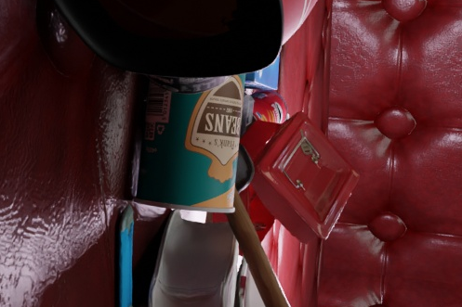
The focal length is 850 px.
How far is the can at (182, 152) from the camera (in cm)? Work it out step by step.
Edges: (218, 77), (218, 213)
Physical span ≈ 13.4 cm
Span in the image = 213 - 77 = 136 px
Distance from the camera = focal length * physical span / span in the image = 850 * 13.4 / 136 = 83.8 cm
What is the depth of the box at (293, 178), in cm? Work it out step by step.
Edges: (252, 124), (335, 224)
Physical span ≈ 16.7 cm
Span in the image = sqrt((335 - 252)^2 + (224 - 124)^2) = 130 px
Distance from the camera = focal length * physical span / span in the image = 850 * 16.7 / 130 = 109.2 cm
